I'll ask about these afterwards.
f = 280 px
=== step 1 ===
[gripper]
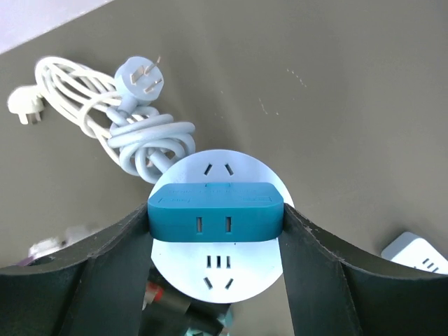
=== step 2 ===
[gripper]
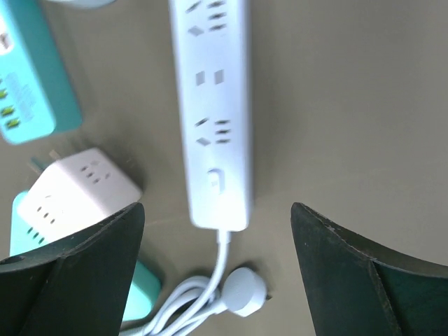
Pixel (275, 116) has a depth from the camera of 20.5 centimeters.
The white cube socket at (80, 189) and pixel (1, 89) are 9.9 centimeters apart.
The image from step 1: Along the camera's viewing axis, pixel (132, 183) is 33.6 centimeters out.
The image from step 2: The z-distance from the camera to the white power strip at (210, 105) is 18.2 centimeters.
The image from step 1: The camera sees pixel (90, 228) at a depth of 34.9 centimeters.
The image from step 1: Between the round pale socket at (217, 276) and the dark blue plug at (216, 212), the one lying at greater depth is the round pale socket.
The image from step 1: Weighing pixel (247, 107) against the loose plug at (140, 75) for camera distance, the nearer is the loose plug at (140, 75).
